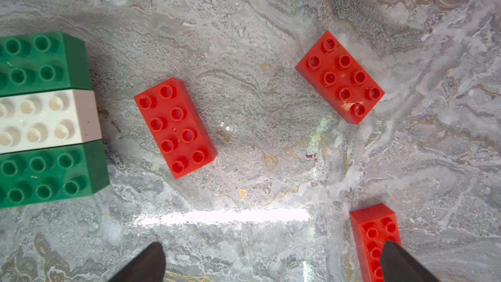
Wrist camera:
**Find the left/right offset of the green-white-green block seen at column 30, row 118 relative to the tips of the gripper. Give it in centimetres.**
14.9 cm to the left

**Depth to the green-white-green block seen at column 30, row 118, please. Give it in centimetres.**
Roughly 13.7 cm

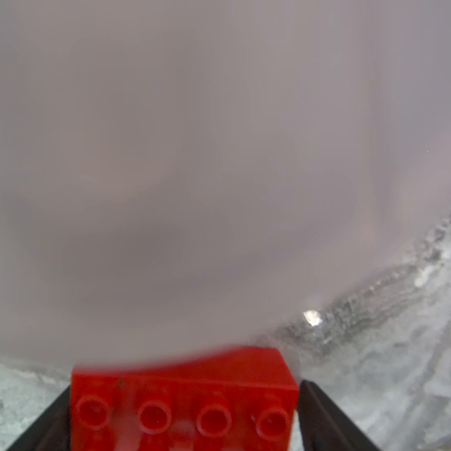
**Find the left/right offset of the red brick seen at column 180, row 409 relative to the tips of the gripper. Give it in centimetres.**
0.3 cm to the left

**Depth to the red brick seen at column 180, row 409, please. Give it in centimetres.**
Roughly 7.6 cm

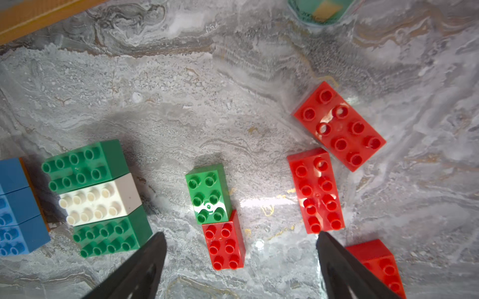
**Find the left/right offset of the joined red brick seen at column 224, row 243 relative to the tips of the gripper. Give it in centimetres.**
1.6 cm to the left

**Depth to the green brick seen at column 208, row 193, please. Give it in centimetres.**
Roughly 15.4 cm

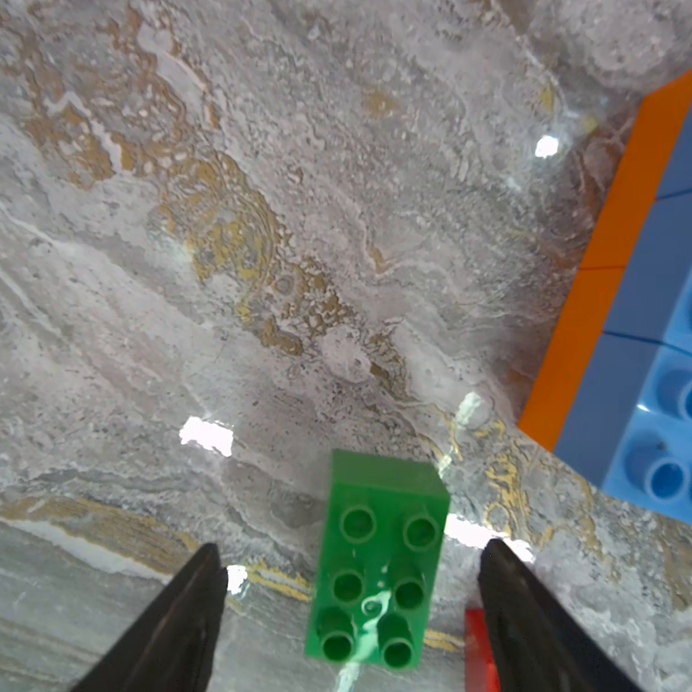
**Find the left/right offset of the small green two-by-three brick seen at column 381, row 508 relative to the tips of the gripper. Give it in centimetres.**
0.7 cm to the right

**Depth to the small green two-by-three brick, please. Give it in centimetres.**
Roughly 10.0 cm

